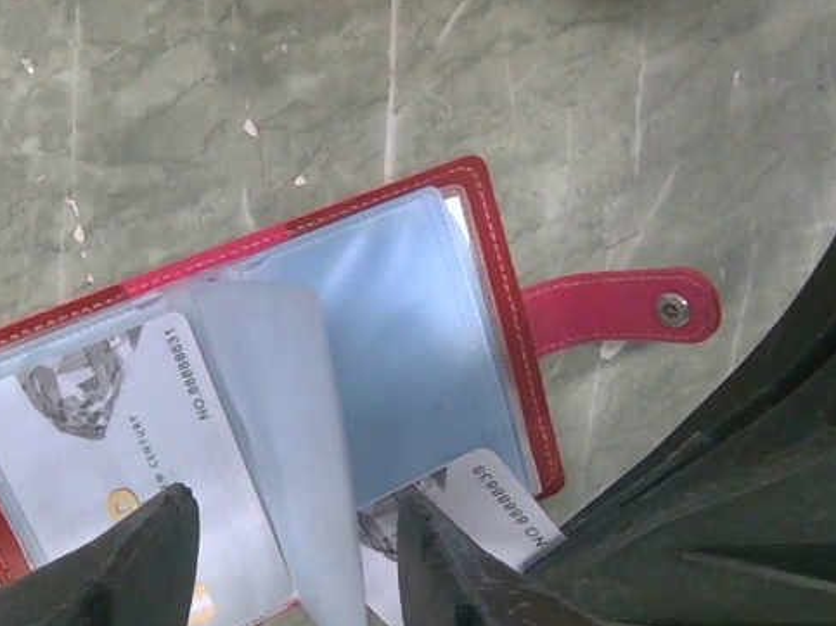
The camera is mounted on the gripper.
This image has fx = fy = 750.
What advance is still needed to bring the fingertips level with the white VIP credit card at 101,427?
That'd be 31 millimeters.
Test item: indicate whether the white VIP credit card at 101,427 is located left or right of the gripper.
Left, as far as I can tell.
